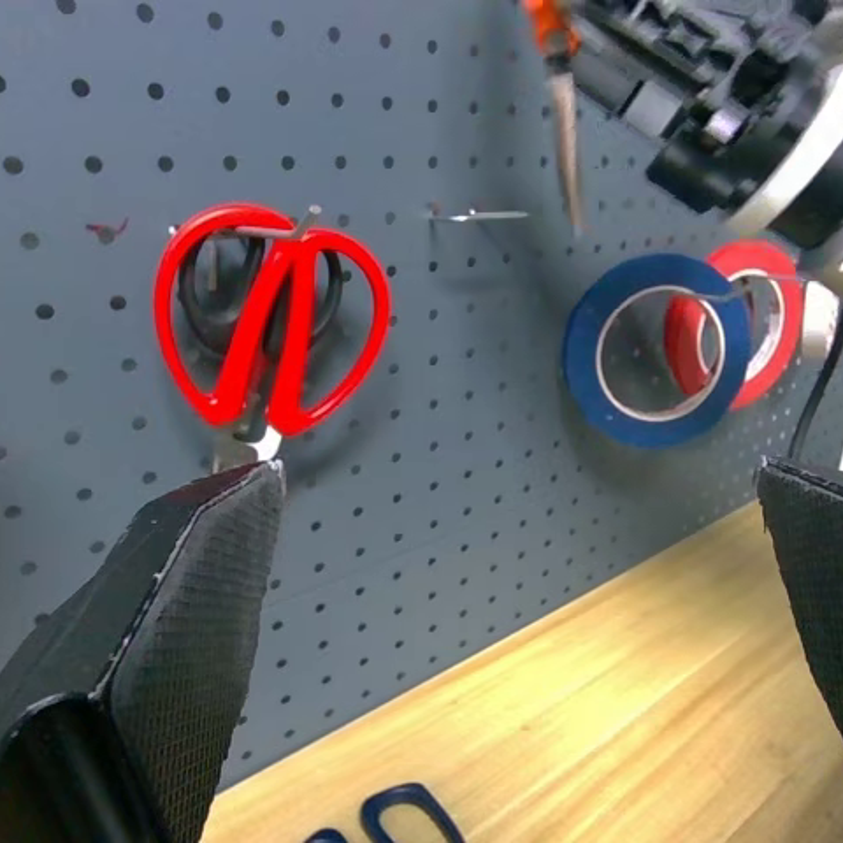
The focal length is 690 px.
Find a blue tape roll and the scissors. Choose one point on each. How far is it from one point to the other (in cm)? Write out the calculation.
Blue tape roll: at (678, 273), depth ~ 39.4 cm
Scissors: at (253, 325), depth ~ 25.3 cm
Difference across the image ~ 20.8 cm
Depth difference = 39.4 - 25.3 = 14.1 cm
Total distance = sqrt(difference across the image**2 + depth difference**2) = sqrt(20.8**2 + 14.1**2) = 25.1 cm
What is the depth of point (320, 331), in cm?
28.0
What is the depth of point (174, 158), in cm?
26.4
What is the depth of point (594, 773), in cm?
37.2
